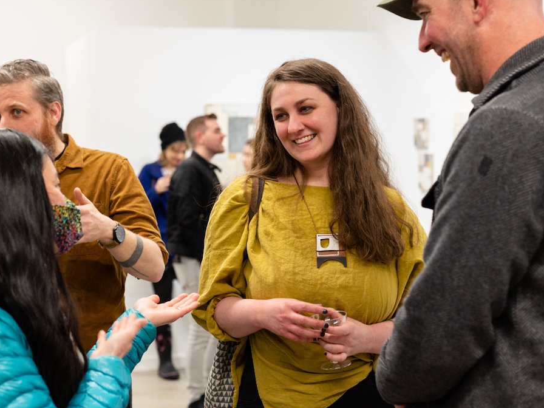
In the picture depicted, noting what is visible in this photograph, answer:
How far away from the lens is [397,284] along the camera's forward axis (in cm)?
213

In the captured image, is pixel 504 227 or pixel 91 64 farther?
pixel 91 64

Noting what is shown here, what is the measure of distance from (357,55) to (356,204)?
4.97 m

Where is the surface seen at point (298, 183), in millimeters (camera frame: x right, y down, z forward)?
(76, -60, 2188)

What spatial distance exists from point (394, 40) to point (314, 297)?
16.9ft

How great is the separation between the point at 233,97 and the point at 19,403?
5510 millimetres

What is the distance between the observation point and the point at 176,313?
1.74 m

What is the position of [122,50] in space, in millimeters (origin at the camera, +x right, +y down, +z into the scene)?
(-1241, -1276, 6309)

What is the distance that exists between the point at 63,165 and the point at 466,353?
5.03 feet

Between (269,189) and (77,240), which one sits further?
(269,189)

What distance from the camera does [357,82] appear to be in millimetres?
6826

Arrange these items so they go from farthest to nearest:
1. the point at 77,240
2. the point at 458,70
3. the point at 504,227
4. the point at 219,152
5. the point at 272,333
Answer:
the point at 219,152 → the point at 272,333 → the point at 77,240 → the point at 458,70 → the point at 504,227

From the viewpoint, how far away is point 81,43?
6.67 m

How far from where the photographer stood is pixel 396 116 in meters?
6.78

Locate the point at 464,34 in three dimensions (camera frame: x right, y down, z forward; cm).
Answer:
(34, -30, 135)

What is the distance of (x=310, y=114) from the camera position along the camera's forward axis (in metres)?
2.15

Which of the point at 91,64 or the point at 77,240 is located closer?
the point at 77,240

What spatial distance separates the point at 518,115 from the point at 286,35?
573 centimetres

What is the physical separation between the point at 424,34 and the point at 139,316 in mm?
851

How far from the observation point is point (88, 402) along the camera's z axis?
1.40 meters

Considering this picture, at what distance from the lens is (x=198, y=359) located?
5036 millimetres

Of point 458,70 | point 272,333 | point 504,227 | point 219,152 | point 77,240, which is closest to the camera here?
point 504,227

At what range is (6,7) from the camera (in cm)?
912
